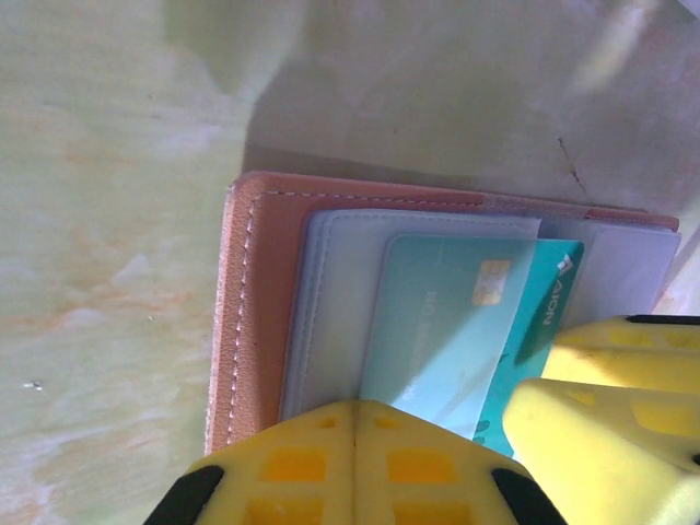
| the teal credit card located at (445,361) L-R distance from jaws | 0.02 meters right |
